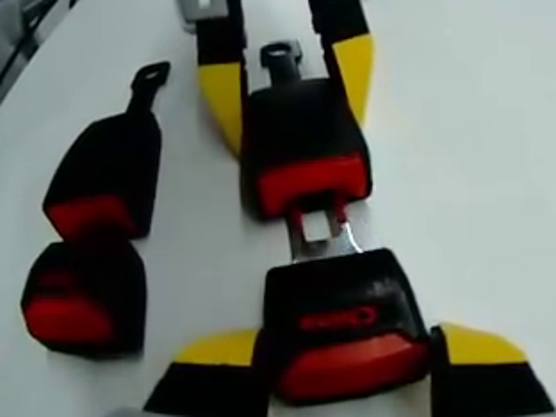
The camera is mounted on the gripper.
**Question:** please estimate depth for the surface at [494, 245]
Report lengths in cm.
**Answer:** 13.7 centimetres.

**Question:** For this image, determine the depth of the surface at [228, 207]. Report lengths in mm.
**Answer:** 172 millimetres.

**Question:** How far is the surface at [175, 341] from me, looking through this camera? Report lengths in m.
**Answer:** 0.137 metres.

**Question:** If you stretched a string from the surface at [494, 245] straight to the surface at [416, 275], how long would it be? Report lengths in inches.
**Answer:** 1.5 inches.

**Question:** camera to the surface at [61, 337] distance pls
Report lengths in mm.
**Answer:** 120 millimetres.

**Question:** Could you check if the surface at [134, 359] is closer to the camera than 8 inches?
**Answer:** Yes.

